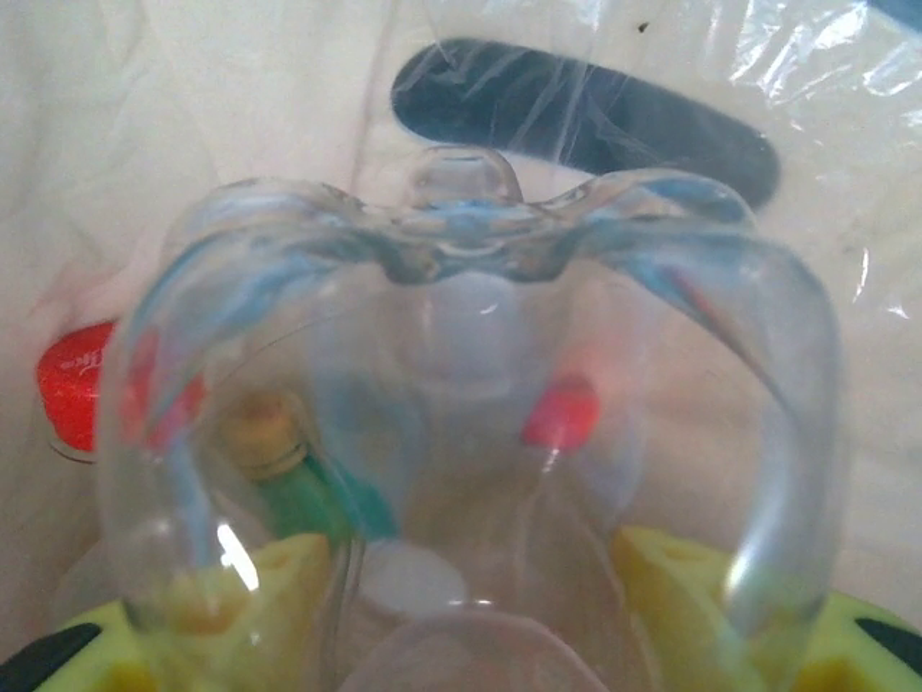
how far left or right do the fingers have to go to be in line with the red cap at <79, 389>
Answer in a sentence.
It comes to 3.1 inches left.
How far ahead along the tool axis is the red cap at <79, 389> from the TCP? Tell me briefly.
Something like 1.2 inches.
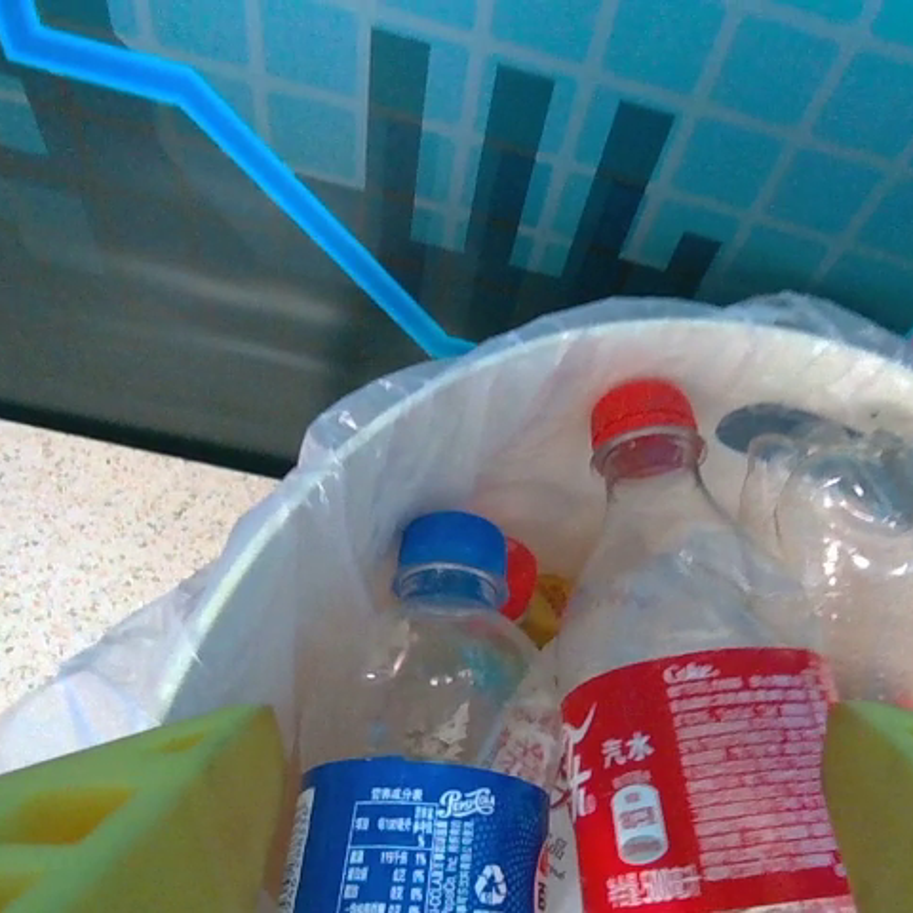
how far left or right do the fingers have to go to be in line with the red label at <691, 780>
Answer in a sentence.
It comes to 1.1 inches right.
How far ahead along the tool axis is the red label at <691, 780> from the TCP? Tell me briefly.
Something like 1.2 inches.
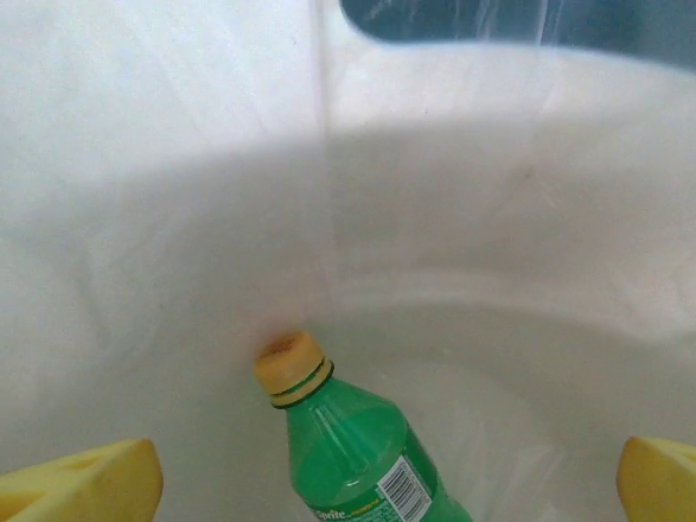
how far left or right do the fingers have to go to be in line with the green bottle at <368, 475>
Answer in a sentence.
It comes to 0.3 inches left.
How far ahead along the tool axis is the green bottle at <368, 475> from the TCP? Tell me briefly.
Something like 3.0 inches.
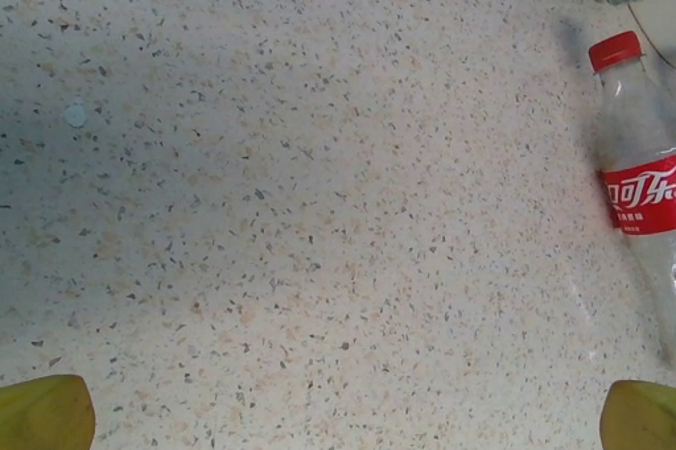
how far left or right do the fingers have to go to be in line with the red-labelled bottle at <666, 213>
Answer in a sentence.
It comes to 7.9 inches right.
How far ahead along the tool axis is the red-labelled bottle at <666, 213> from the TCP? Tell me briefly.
Something like 8.7 inches.
